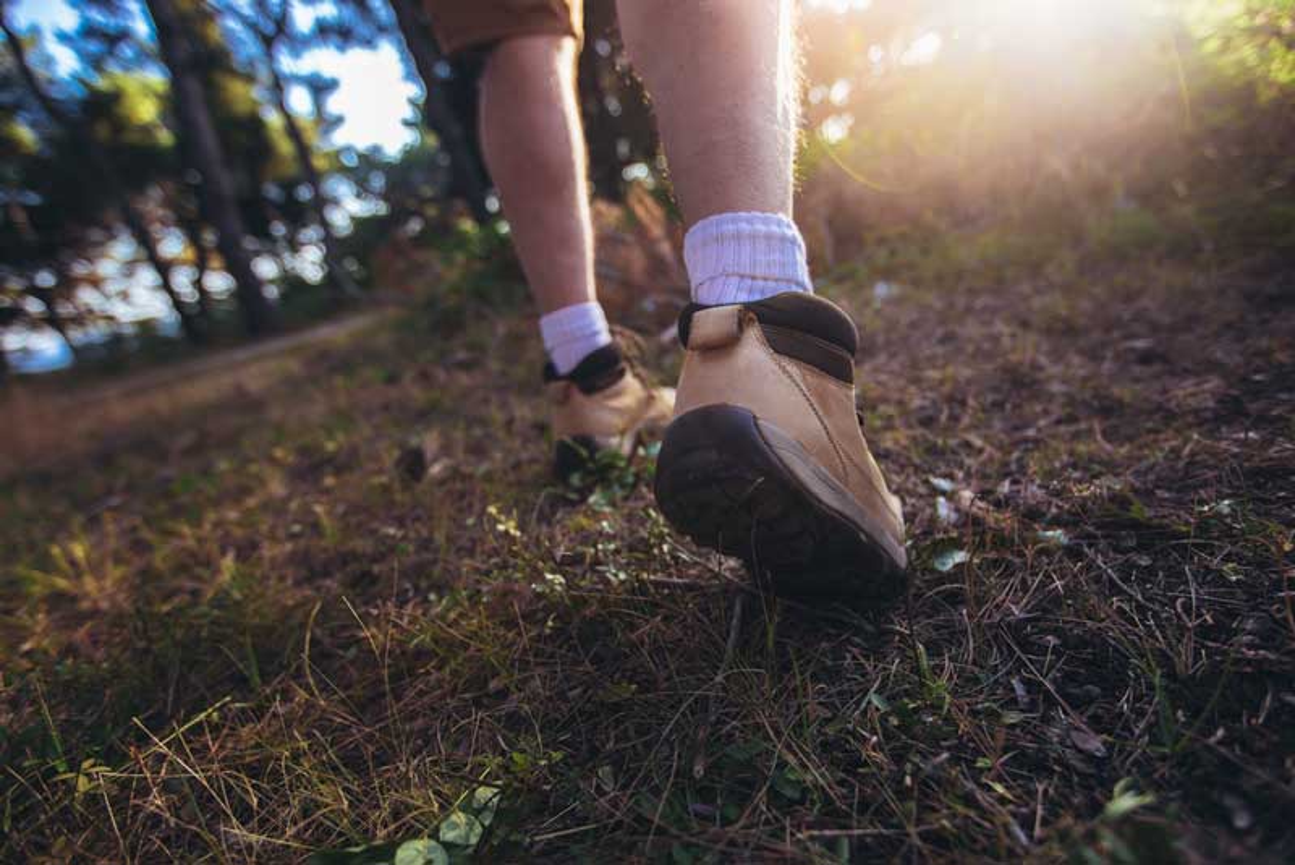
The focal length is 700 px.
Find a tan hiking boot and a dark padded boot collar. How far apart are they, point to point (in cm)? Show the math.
Tan hiking boot: pixel (779, 451), depth ≈ 42.6 cm
Dark padded boot collar: pixel (798, 331), depth ≈ 48.0 cm
Offset across the image ≈ 8.4 cm
Depth offset = 48.0 − 42.6 = 5.4 cm
Distance = √(offset across the image² + depth offset²) = √(8.4² + 5.4²) = 10.0 cm
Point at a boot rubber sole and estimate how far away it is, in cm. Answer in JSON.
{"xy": [772, 507], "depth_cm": 42.6}
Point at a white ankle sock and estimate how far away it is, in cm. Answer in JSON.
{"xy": [745, 258], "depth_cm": 48.8}
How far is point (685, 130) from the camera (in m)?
0.491
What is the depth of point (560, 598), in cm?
55.3
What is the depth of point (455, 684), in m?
0.510
